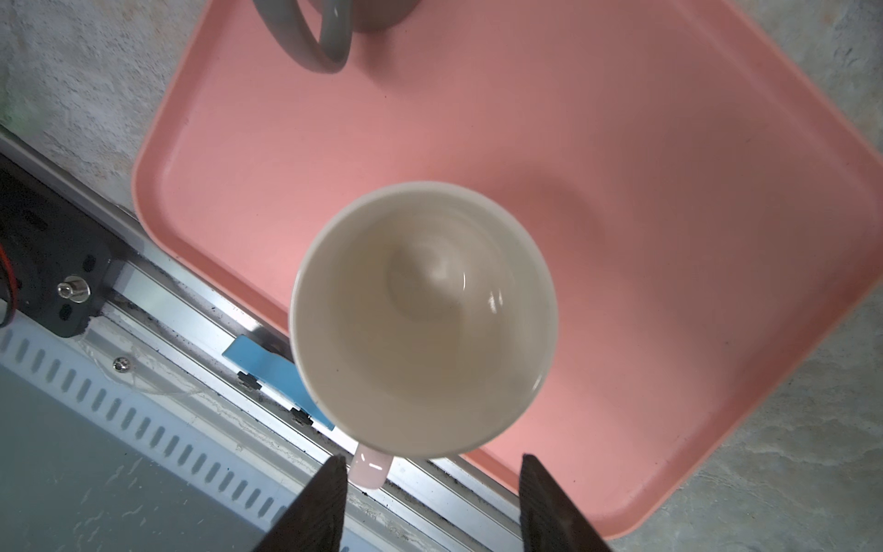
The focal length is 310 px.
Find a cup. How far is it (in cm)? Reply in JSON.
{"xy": [424, 311], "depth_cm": 19.0}
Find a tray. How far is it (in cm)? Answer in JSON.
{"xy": [688, 181], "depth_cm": 18.1}
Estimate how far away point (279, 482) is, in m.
0.224
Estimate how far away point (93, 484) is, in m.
0.226
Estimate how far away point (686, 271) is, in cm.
19.1
